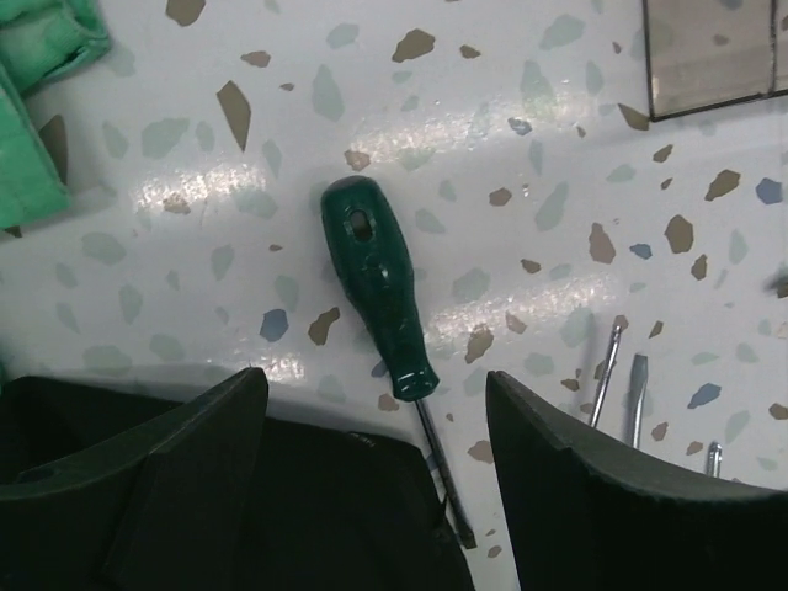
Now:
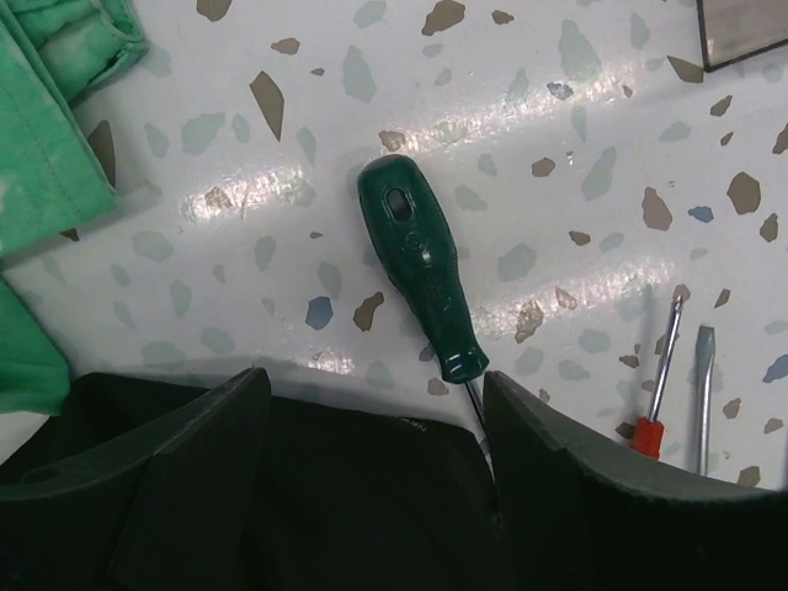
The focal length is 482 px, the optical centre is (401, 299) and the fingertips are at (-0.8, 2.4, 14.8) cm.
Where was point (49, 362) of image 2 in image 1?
out of view
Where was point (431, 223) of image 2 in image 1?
[391, 245]
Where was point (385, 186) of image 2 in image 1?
[349, 207]
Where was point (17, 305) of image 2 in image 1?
out of view
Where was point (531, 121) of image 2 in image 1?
[491, 153]
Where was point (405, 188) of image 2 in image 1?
[368, 211]
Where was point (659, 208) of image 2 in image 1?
[604, 243]
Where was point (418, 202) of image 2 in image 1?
[379, 224]
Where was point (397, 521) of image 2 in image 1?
[341, 535]
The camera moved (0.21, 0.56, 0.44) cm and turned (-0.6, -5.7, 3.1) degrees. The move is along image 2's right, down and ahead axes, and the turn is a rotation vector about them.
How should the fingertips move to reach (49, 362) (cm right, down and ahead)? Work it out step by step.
Same point in image 1: out of view, so can't triangulate
Depth ≈ 20.8 cm
Right of the camera ≈ -15.4 cm
Down from the camera ≈ 2.8 cm
Offset = (right, down, depth) - fingertips = (-15.4, 2.8, 20.8) - (-0.8, 2.4, 14.8) = (-14.6, 0.4, 6.0) cm
Between the fingers? no
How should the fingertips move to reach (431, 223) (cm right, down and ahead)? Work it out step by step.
Same point in image 1: (391, 245)
Lens distortion: small
With the camera's turn undone = (391, 245) rotated by (0.6, 5.7, -3.1) degrees = (436, 239)
Disparity in y = 239 - 223 = 16 px
Pixels from centre = 239 - 299 = -60 px
Depth = (focal length · move down - pixels from centre · move ahead) / disparity = (482 · 0.56 - (-60) · 0.44) / 16 = (269.92 - (-26.4)) / 16 = 296.32 / 16 = 18.5 cm
Right of the camera = (x - centre x) · depth / focal length = (431 - 401) · 18.5 / 482 = 1.2 cm
Down from the camera = (y - centre y) · depth / focal length = (223 - 299) · 18.5 / 482 = -2.9 cm
Offset = (right, down, depth) - fingertips = (1.2, -2.9, 18.5) - (-0.8, 2.4, 14.8) = (2.0, -5.3, 3.7) cm
Between the fingers? no
